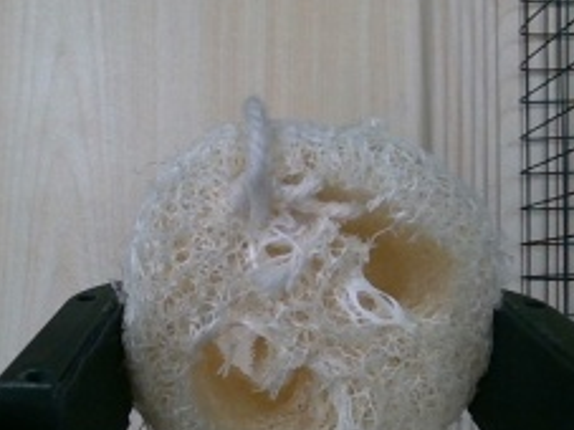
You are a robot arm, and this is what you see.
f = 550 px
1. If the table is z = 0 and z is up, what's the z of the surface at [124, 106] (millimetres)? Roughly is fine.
0
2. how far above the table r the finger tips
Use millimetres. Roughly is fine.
98
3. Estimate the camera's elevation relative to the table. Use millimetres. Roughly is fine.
210
